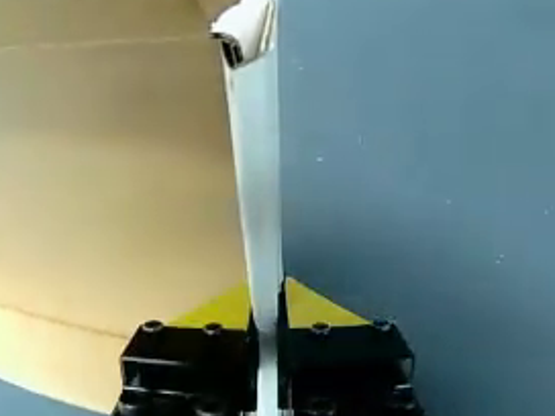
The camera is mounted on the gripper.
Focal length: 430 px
The camera depth at the spot at pixel (541,23) is 20 centimeters.
From where the picture was taken, the spot at pixel (211,113) is about 10 centimeters away.
Seen from the camera, the spot at pixel (388,272) lies at a depth of 18 centimeters.
The spot at pixel (237,272) appears at a camera distance of 13 centimeters.
Comparing the spot at pixel (11,253) with the spot at pixel (400,290), the nearer to the camera is the spot at pixel (11,253).
Straight-line distance, the spot at pixel (388,272) to the spot at pixel (270,253): 11 centimeters.
In this image, the depth of the spot at pixel (270,253) is roughly 8 centimeters.
Straight-line distance, the spot at pixel (211,113) to the spot at pixel (237,272): 6 centimeters.
